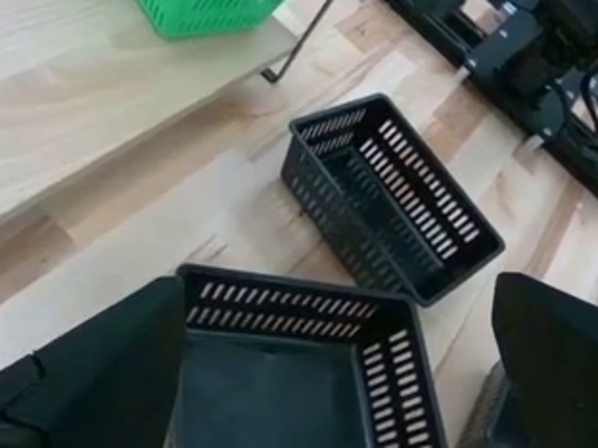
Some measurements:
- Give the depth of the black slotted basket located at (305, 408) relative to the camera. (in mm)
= 383
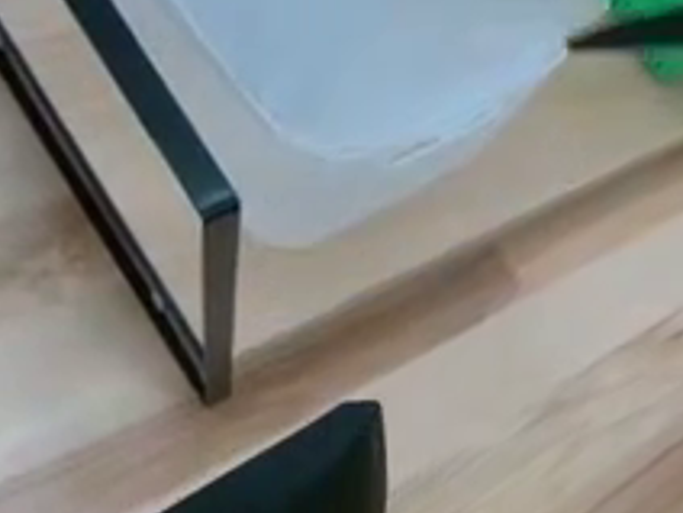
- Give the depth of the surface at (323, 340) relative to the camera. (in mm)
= 463
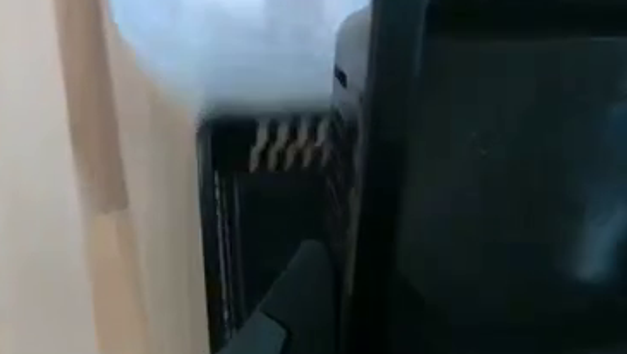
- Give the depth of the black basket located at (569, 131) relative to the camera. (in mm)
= 125
